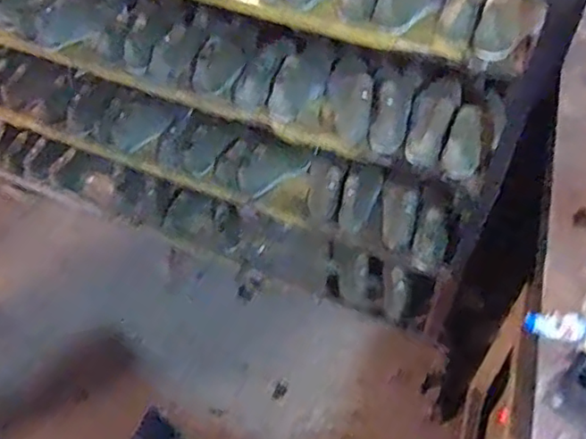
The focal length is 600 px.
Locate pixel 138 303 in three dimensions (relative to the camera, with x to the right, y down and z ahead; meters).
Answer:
(-0.373, 0.190, 1.468)

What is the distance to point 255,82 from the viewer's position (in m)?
1.076

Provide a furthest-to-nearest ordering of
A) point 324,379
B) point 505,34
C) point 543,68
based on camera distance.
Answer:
point 324,379 > point 543,68 > point 505,34

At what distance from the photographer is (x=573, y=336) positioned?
721mm

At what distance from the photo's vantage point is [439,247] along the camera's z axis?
1.159m

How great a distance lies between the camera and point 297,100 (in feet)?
3.496

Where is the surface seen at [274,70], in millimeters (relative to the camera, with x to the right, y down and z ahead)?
(-36, -280, 1078)

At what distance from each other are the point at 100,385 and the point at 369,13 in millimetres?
930

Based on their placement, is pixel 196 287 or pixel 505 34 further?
pixel 196 287

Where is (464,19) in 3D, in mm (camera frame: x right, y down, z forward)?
(250, -300, 861)

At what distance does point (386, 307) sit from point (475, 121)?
1.655ft

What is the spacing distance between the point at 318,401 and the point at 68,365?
54.6 centimetres

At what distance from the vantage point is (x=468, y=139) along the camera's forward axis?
1.016m

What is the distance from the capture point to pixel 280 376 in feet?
4.589

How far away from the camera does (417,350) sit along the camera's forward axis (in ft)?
4.407

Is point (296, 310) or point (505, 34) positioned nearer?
point (505, 34)

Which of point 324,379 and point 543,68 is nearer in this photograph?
point 543,68

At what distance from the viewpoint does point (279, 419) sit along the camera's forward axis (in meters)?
1.347

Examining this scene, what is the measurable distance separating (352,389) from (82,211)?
0.816m

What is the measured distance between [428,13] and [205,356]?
921 millimetres

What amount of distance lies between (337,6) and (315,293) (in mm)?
714

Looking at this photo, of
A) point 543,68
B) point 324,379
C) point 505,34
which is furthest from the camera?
point 324,379

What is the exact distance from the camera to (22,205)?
1616 mm
